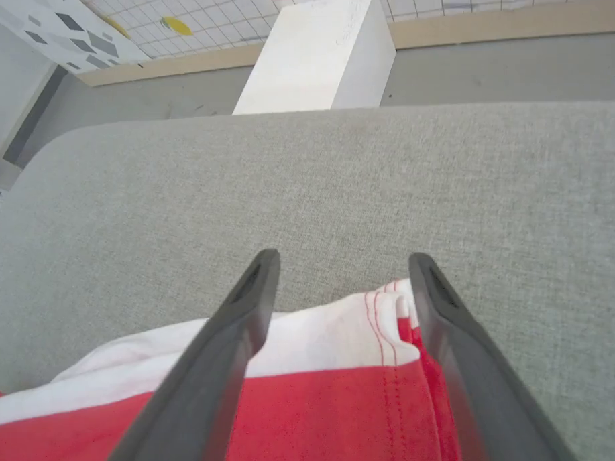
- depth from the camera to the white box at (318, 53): 58.8 centimetres
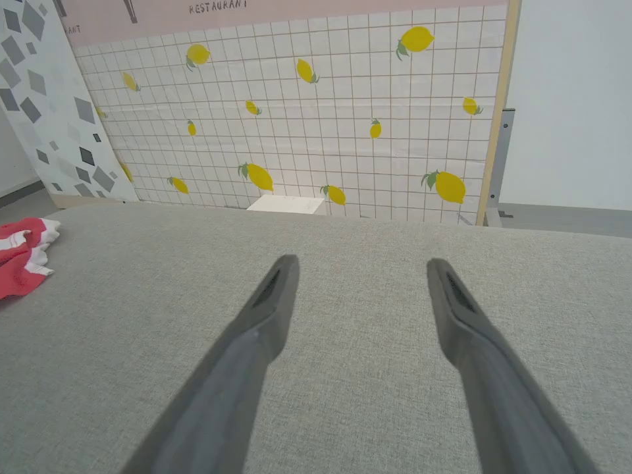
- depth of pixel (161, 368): 26.6 centimetres
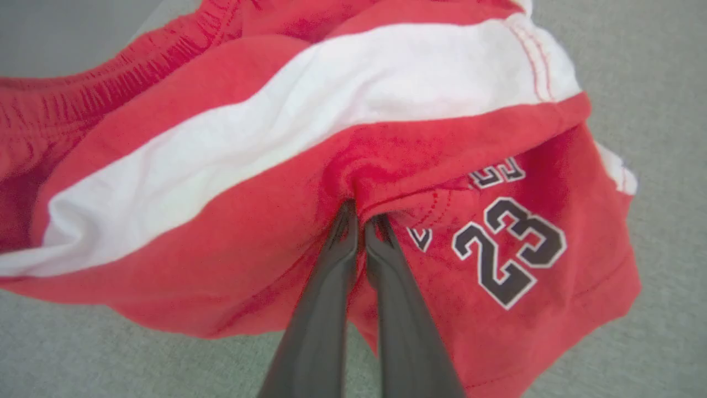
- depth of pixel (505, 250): 10.9 centimetres
